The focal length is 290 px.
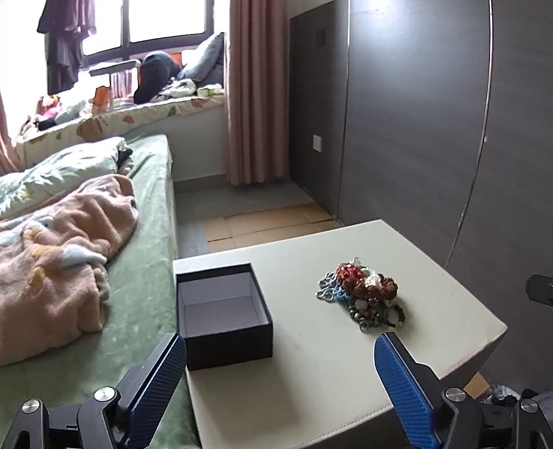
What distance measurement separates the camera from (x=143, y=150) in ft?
4.17

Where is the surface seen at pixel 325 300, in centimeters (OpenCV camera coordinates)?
(7.1, 10.9, 40.2)

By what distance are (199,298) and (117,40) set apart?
9.332 feet

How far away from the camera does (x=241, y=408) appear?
0.25m

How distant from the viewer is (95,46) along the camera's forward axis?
193.4cm

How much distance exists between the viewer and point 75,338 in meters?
0.31

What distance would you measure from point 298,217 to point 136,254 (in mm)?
1161

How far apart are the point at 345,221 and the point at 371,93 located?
0.66 meters

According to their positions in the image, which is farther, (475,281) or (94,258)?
(475,281)

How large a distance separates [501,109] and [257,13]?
4.796 ft

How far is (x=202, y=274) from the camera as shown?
1.212 feet

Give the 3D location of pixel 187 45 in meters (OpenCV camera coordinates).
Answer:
(-0.831, -1.734, 2.267)

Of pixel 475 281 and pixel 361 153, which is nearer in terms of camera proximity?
pixel 475 281

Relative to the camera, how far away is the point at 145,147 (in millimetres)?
1328

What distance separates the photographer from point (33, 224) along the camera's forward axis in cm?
44.8

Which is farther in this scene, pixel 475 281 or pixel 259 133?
pixel 259 133

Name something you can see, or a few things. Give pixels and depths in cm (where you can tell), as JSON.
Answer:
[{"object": "bed", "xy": [146, 260], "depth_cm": 49.1}, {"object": "pink blanket", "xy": [20, 270]}]

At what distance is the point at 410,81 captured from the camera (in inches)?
33.11
